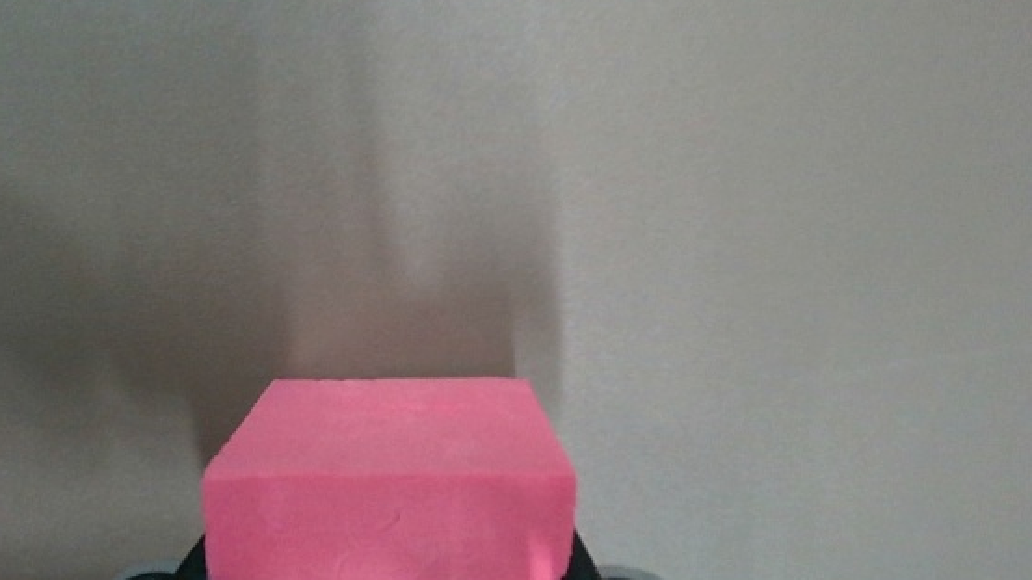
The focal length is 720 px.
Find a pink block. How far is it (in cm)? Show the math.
Position in the image: (389, 519)
Endpoints: (207, 547), (569, 547)
Apparent size = 569 − 207 = 362 px
Actual size ≈ 5.5 cm
Distance from the camera = focal length × actual size / apparent size = 720 × 5.5 / 362 = 10.9 cm
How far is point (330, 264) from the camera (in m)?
0.169
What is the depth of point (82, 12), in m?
0.154
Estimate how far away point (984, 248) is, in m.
0.190
